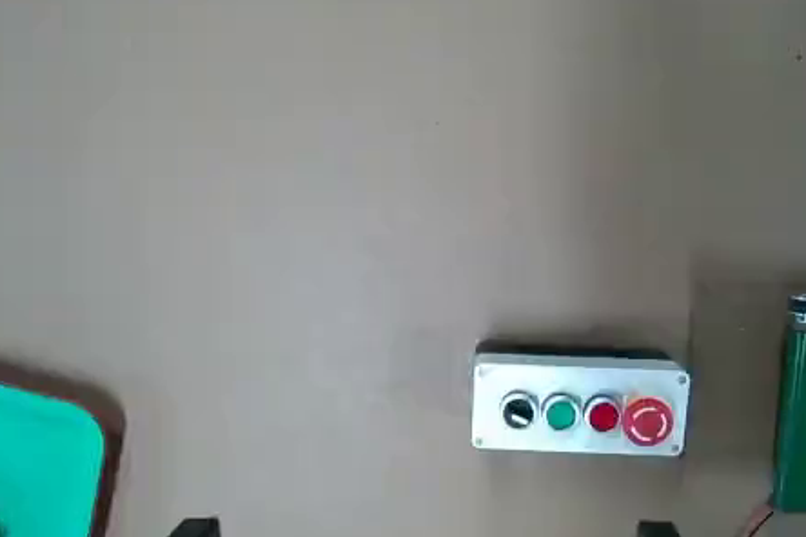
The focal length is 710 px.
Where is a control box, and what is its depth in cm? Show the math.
Pixel: (538, 401)
Opposite edges: (472, 400), (686, 405)
Apparent size = √((686 - 472)² + (405 - 400)²) = 214 px
Actual size ≈ 16.9 cm
Depth = focal length · actual size / apparent size = 710 · 16.9 / 214 = 56.1 cm
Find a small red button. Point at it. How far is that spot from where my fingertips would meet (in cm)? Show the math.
Where the fingertips would meet: at (434, 532), depth ≈ 15.6 cm
Small red button: at (647, 421), depth ≈ 54.3 cm
Ahead = object depth - fingertip depth = 54.3 - 15.6 = 38.7 cm
Right of the fingertips ≈ 14.4 cm
Down from the fingertips ≈ 4.0 cm
Total distance = √(ahead² + right² + down²) = √(38.7² + 14.4² + 4.0²) = 41.5 cm
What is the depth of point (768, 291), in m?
0.604
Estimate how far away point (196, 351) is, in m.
0.624
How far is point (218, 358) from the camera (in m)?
0.625
